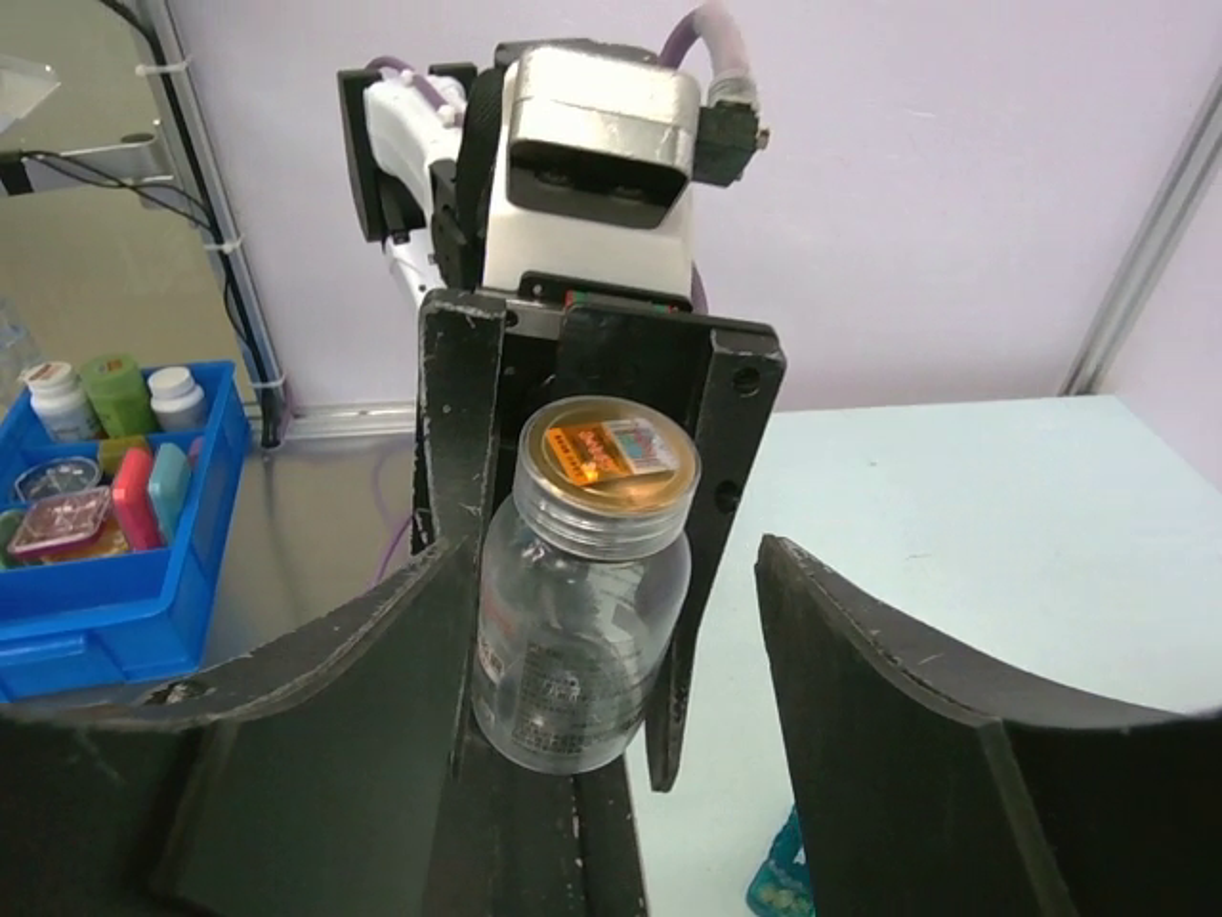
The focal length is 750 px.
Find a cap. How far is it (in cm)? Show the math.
Pixel: (608, 469)
Edge pixels: (518, 457), (690, 500)
Size in pixels = sqrt((690 - 518)^2 + (500 - 457)^2) = 177 px
Real size: about 3.7 cm
Depth = focal length * real size / size in pixels = 750 * 3.7 / 177 = 15.7 cm
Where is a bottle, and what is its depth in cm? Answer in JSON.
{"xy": [587, 562], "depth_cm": 15.5}
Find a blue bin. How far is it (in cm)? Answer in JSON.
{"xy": [107, 619], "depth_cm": 53.6}
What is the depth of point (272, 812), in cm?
6.2
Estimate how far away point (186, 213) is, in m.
0.674
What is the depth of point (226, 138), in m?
0.665
